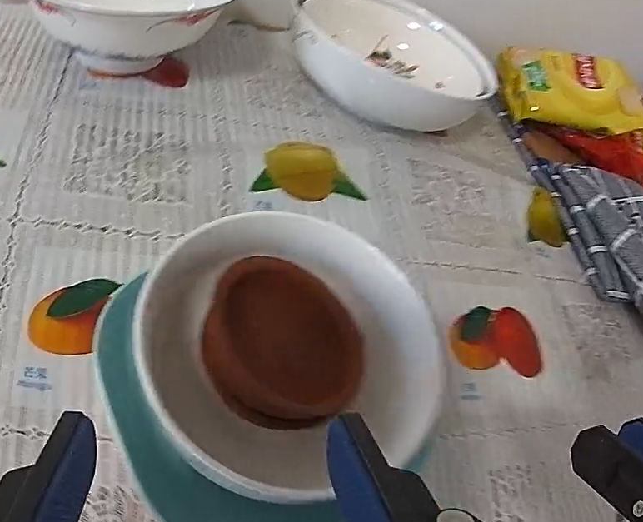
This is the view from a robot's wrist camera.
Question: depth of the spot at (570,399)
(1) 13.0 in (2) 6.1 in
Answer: (1)

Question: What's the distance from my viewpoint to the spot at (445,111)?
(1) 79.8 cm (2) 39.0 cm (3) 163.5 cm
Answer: (2)

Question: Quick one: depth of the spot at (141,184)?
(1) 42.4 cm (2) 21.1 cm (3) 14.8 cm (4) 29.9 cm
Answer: (4)

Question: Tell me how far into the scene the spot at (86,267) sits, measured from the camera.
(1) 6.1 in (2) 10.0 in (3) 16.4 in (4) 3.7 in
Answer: (2)

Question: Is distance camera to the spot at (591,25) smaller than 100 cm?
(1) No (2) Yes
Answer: (2)

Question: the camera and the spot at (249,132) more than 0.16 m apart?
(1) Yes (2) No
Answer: (1)

